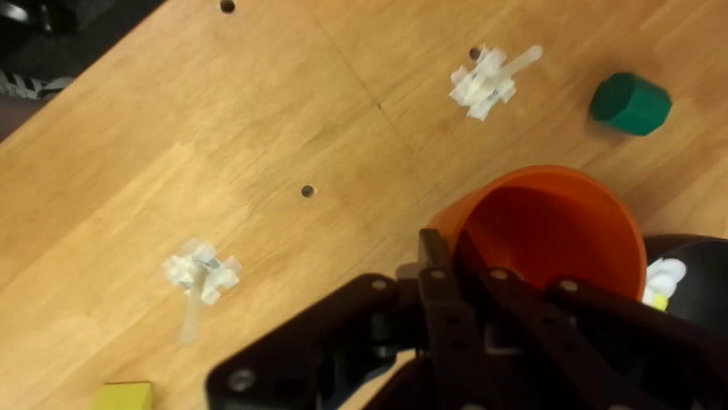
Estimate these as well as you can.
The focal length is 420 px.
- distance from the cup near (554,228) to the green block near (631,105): 6.2 inches
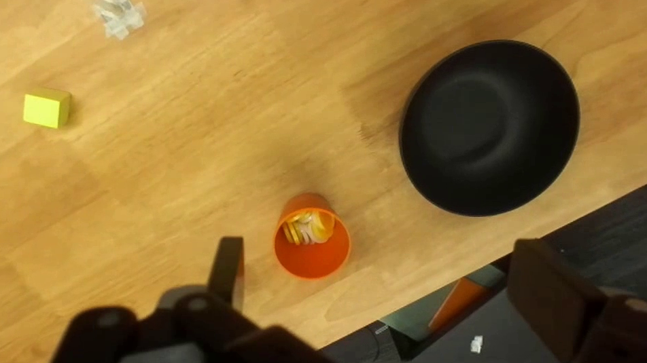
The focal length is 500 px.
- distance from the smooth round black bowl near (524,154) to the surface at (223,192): 12.9 inches
